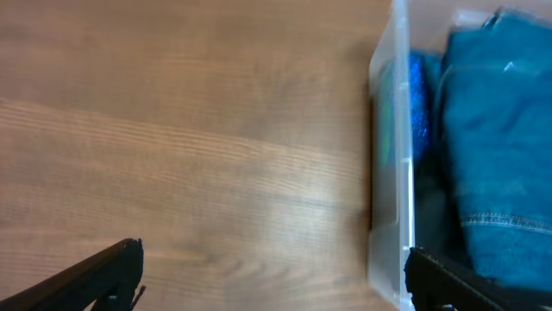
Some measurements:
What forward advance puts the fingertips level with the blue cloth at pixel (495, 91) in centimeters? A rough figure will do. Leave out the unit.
24
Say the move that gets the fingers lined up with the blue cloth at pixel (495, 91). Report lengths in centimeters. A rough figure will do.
right: 24 and up: 0
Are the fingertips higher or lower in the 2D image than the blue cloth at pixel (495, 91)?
lower
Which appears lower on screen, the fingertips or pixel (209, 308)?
pixel (209, 308)
